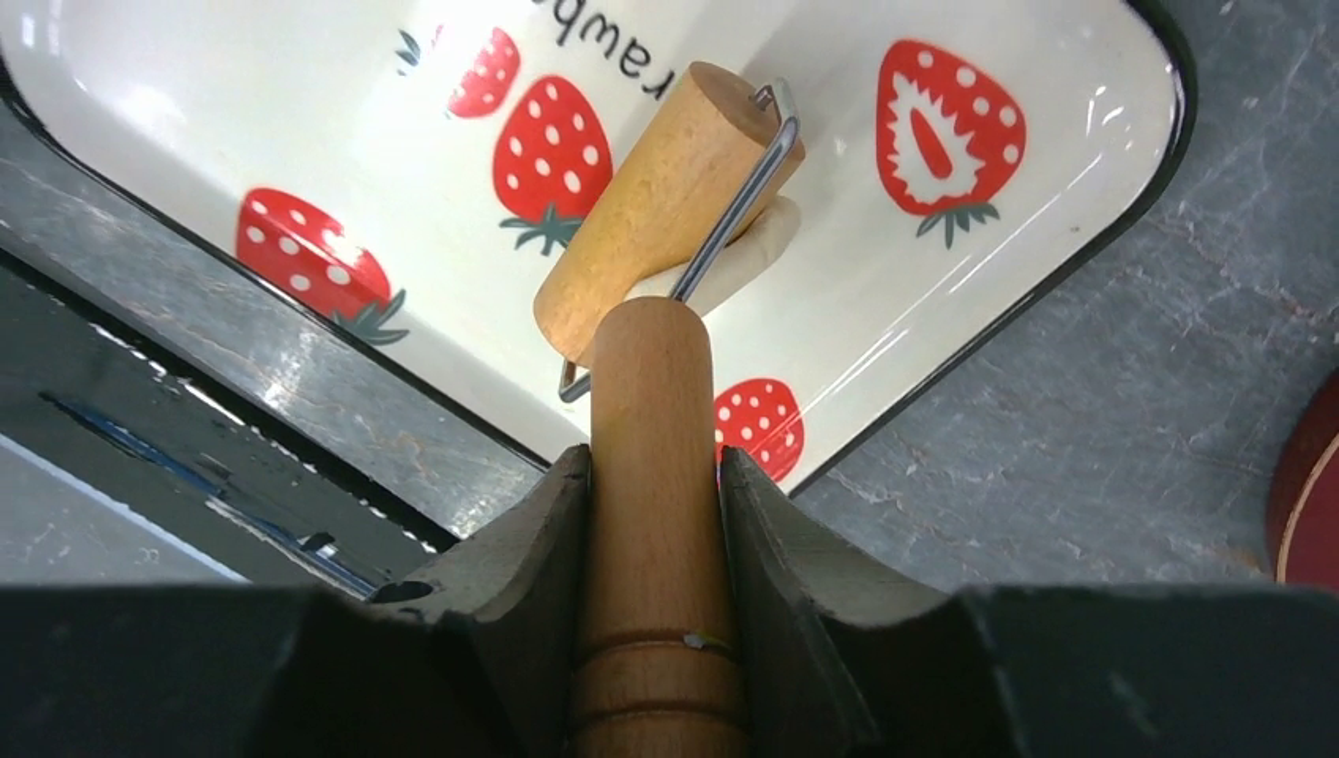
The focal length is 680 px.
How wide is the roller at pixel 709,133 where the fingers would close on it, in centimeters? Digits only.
3.0
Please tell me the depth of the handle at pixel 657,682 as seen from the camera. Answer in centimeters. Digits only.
9.8
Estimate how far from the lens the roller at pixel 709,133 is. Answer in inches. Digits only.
6.7
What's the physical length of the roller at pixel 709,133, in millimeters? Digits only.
98
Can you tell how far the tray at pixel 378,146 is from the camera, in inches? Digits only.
10.0
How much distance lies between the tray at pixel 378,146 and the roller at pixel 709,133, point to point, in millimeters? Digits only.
148
